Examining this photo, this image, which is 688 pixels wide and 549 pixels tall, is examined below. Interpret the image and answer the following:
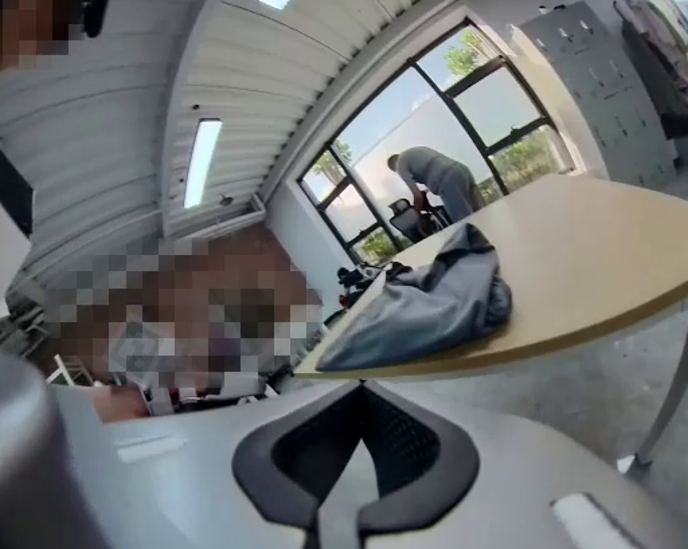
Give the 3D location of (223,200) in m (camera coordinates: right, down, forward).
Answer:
(-1.595, -0.973, 2.448)

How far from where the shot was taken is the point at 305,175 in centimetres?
337.7

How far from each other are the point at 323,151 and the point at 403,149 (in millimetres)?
1293

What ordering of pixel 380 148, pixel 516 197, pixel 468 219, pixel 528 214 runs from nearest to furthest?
pixel 528 214
pixel 516 197
pixel 468 219
pixel 380 148

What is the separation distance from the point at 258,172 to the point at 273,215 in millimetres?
929

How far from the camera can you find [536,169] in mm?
1581

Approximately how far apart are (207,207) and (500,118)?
4.129 metres

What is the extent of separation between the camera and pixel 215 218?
3.303 metres

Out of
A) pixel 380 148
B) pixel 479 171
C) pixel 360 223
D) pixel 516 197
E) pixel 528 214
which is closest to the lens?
pixel 528 214

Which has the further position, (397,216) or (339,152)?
(339,152)

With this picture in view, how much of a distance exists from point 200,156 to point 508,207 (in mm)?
2331

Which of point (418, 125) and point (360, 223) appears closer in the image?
point (418, 125)

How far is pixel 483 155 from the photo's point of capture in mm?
1832

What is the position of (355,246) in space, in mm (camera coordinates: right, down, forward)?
(194, -491, 3491)

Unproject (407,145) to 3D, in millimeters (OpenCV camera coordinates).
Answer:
(789, -1687, 2309)

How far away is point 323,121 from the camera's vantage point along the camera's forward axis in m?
2.423

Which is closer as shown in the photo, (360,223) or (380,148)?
(380,148)

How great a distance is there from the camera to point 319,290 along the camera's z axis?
160.23 inches

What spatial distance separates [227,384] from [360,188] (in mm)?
3073

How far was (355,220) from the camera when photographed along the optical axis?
10.694 ft

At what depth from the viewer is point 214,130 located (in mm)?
1405

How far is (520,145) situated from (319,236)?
312.3 centimetres

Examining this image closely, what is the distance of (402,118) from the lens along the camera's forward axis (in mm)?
2181
